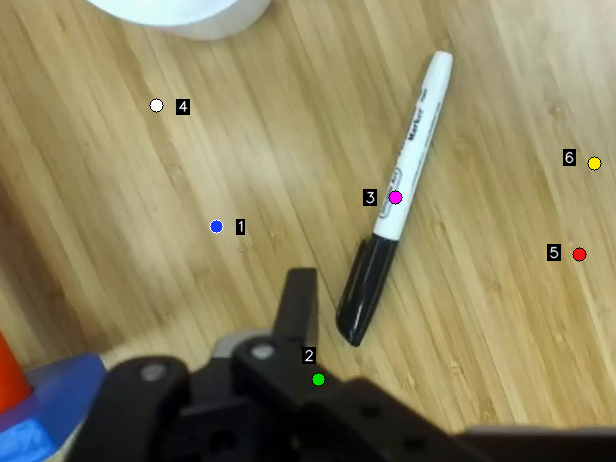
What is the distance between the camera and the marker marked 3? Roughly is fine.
Roughly 27 centimetres.
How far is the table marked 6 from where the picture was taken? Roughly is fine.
Approximately 28 centimetres.
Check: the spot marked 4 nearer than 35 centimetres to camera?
Yes
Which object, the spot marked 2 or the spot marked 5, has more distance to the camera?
I'd go with the spot marked 5.
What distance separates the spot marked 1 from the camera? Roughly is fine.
Roughly 29 centimetres from the viewpoint.
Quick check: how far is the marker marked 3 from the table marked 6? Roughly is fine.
About 10 centimetres.
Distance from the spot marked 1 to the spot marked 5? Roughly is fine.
About 17 centimetres apart.
